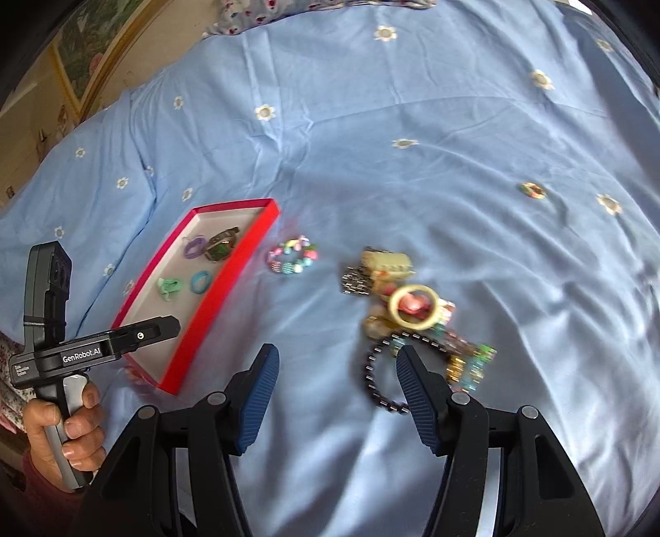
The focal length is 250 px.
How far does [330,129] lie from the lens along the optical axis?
1.463 ft

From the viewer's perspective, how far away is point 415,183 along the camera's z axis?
0.286 meters

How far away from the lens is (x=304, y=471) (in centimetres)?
13.0

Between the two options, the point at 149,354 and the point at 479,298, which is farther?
the point at 149,354

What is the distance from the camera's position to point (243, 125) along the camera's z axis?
0.483 m

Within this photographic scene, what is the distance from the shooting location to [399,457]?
12.2 centimetres

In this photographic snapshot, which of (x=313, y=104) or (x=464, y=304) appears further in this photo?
(x=313, y=104)

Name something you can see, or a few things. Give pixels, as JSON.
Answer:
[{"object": "colorful bead bracelet", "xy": [294, 255]}, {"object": "black bead bracelet", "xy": [382, 378]}]

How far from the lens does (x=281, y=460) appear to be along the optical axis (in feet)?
0.455

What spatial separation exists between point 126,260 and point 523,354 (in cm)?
83.9

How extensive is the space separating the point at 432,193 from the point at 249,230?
0.227m

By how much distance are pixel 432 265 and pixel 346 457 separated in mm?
168

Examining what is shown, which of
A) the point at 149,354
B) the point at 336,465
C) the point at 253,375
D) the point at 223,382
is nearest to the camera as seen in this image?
the point at 253,375

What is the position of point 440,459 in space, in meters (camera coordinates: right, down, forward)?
(0.061, 0.102, 0.112)

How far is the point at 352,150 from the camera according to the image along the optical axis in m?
0.396

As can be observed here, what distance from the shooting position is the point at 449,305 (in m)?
0.179

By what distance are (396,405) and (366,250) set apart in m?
0.158

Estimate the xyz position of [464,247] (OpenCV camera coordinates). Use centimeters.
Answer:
(11.7, -3.3, 20.8)
